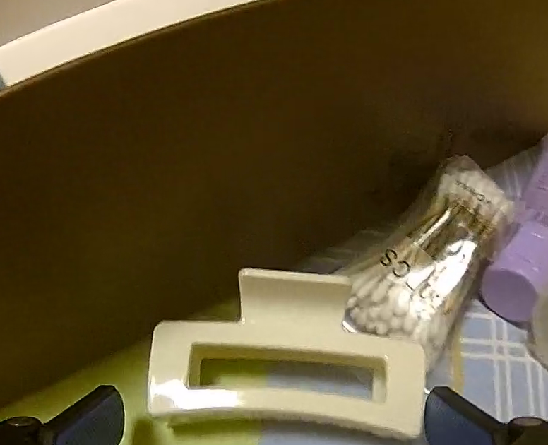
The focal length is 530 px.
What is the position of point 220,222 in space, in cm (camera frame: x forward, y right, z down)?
(15.9, -1.6, 0.0)

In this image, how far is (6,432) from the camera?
0.087 meters

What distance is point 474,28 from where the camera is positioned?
0.497 ft

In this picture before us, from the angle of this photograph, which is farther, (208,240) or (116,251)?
(208,240)

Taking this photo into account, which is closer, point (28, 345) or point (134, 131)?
point (134, 131)

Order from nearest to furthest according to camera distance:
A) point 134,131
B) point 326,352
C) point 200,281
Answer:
1. point 134,131
2. point 326,352
3. point 200,281

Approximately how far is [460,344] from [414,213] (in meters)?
0.054

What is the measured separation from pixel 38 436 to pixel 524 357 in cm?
17.4

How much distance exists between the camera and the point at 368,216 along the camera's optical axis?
0.209 metres

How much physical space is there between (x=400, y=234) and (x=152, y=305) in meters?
0.093

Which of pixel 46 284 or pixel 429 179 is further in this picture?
pixel 429 179

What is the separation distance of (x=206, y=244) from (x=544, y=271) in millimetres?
124

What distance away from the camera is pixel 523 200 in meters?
0.211

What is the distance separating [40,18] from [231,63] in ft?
0.845

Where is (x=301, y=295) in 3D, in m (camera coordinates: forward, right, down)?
(0.162, 0.009, 0.023)

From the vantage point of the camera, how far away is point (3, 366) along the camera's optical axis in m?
0.151

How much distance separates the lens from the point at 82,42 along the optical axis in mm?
299

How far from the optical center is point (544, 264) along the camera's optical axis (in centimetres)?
18.0

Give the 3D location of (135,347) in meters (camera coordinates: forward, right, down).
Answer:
(0.186, -0.051, 0.046)

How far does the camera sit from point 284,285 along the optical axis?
161 millimetres

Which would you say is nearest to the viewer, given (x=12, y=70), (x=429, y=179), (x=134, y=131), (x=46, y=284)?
(x=134, y=131)

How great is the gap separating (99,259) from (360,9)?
0.315 ft

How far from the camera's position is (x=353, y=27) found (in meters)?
0.127
